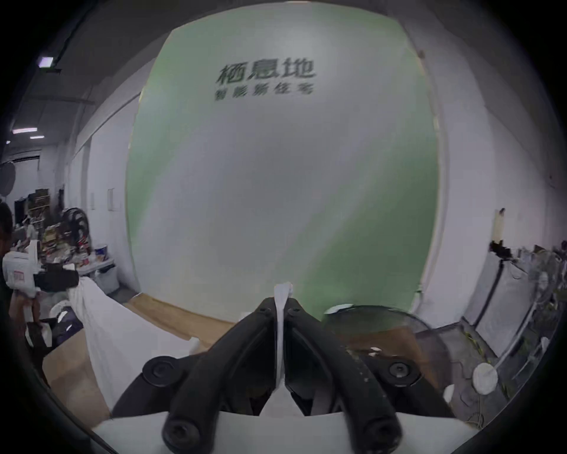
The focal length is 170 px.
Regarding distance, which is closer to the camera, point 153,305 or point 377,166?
point 377,166

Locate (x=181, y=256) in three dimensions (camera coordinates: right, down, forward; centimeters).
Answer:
(-35.0, 9.8, 50.1)

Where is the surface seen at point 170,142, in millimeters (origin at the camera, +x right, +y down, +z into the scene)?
(-381, -287, 433)

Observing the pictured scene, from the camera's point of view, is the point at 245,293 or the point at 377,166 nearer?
the point at 377,166

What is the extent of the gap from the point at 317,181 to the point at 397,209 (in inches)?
9.61

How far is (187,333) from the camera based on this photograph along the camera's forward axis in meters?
0.435

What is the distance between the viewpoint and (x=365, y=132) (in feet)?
1.224

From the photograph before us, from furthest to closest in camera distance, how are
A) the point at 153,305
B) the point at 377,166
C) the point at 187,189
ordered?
the point at 153,305 > the point at 187,189 > the point at 377,166

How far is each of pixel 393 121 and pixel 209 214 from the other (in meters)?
0.608

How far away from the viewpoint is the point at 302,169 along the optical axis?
41.3 centimetres

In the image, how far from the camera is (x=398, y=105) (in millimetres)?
338

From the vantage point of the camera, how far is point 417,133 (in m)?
0.346

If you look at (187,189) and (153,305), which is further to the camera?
(153,305)

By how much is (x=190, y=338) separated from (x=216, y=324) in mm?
110

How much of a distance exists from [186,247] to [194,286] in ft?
0.475

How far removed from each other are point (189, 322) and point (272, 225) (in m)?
0.479

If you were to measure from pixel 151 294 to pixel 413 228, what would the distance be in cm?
103.5

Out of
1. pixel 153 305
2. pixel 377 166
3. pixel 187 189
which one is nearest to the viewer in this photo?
pixel 377 166

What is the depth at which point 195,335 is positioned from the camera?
435 mm

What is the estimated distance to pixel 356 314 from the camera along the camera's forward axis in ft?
1.350

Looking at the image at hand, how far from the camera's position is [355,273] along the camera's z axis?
0.446 meters

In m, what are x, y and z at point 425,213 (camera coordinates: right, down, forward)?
(0.430, -0.042, 0.388)

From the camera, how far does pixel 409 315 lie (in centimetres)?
36.5
